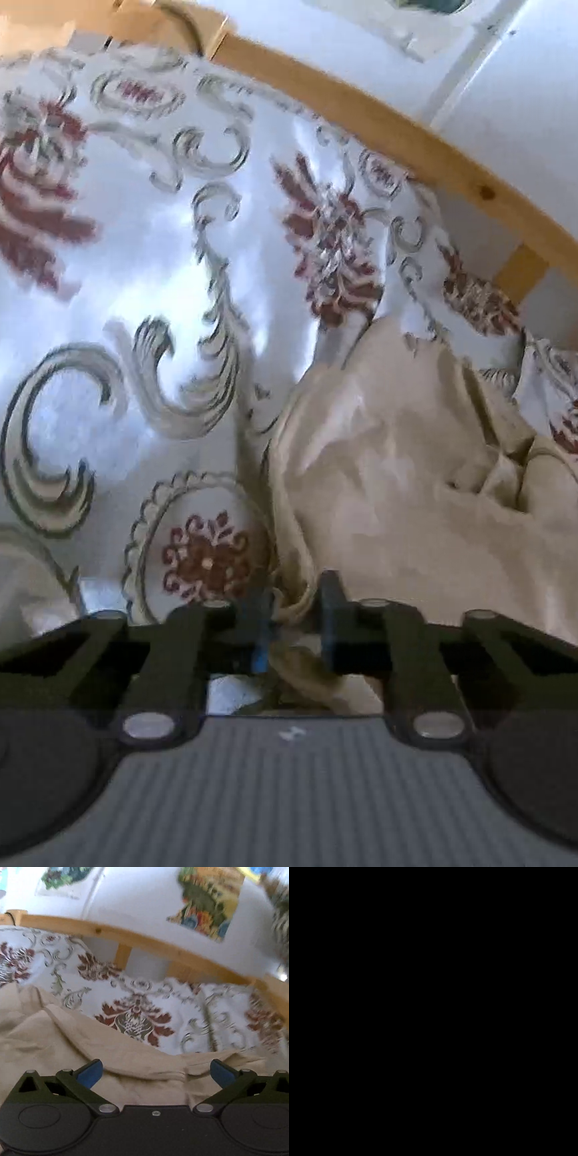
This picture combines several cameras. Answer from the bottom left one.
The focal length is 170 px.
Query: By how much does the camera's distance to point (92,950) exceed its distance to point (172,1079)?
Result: My estimate is 0.355 m.
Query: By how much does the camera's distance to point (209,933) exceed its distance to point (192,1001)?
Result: My estimate is 0.141 m.
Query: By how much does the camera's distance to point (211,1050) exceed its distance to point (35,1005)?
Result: My estimate is 0.045 m.
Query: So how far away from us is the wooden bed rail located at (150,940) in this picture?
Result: 0.528 m, roughly.
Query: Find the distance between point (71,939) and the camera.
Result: Around 0.497 m.
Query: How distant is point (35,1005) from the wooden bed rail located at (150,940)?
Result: The distance is about 0.411 m.
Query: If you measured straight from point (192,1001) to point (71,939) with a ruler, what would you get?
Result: Roughly 0.448 m.
